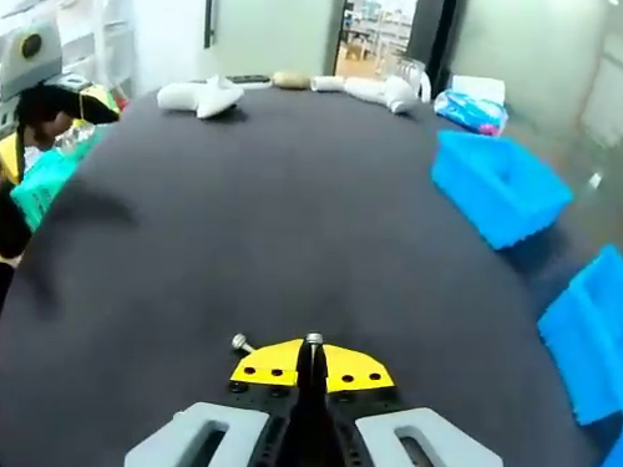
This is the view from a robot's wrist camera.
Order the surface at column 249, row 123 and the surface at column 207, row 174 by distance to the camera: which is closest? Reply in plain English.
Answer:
The surface at column 207, row 174 is nearer.
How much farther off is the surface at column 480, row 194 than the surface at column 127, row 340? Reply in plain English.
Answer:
Depth difference is 8.4 centimeters.
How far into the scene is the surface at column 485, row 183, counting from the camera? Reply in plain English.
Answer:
The camera is 18.5 centimeters from the surface at column 485, row 183.
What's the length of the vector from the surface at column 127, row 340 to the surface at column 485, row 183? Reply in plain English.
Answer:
About 27.7 centimeters.
